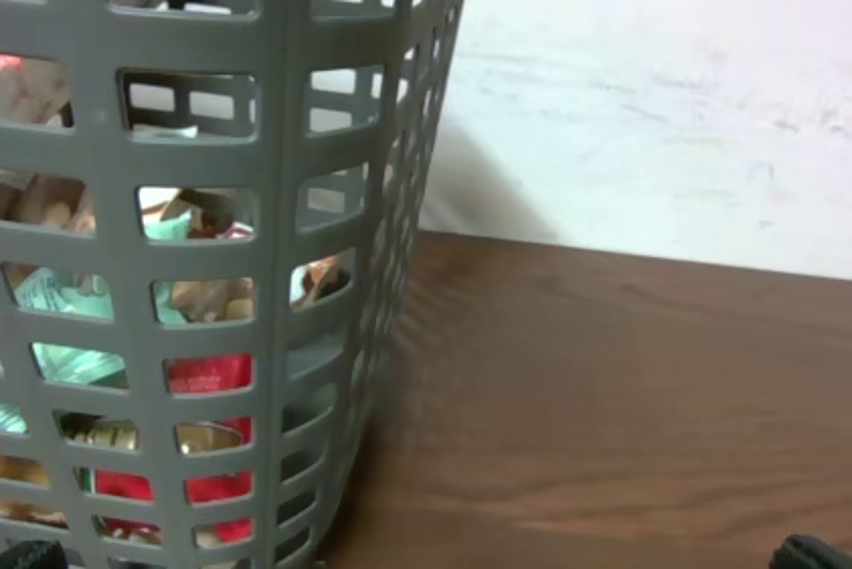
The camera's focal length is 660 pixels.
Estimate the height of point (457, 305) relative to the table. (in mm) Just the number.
0
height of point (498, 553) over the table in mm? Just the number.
0
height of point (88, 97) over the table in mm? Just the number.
212
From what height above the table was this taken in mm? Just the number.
246
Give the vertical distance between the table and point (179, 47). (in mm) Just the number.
223
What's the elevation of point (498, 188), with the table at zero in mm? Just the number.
46
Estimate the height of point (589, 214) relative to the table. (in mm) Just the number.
33
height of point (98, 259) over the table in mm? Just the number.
177
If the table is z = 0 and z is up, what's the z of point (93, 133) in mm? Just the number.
206
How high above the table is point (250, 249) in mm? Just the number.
180
